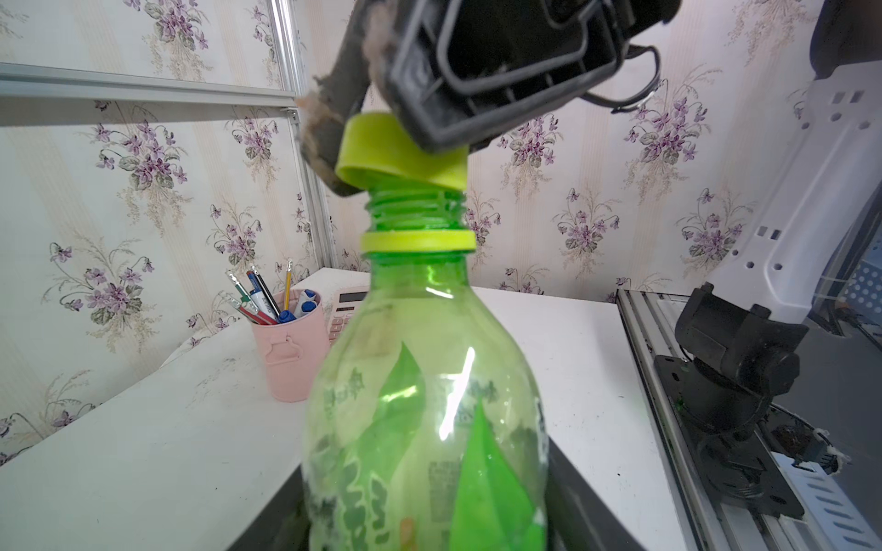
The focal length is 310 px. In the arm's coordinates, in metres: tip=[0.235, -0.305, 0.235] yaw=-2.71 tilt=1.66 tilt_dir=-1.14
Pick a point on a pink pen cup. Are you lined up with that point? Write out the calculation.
Pink pen cup: pixel (292, 345)
Where the gripper would land if lowered vertically: (436, 446)
Gap right in the picture: about -0.186 m
Gap up in the picture: about 0.258 m
Picture right, in the arm's axes = (cos(yaw), sin(yaw)) = (cos(-2.71), sin(-2.71)) = (-0.908, -0.418)
Picture up, in the arm's axes = (-sin(yaw), cos(yaw)) = (0.418, -0.908)
Move = gap right * picture right + gap up * picture up = -0.186 * (-0.908, -0.418) + 0.258 * (0.418, -0.908) = (0.277, -0.157) m
Goal = tip + move = (0.235, -0.305) + (0.277, -0.157) = (0.512, -0.462) m
Distance to move = sqrt(0.277^2 + (-0.157)^2) = 0.318 m
Lined up (within 0.02 m)? 0.318 >= 0.02, so no
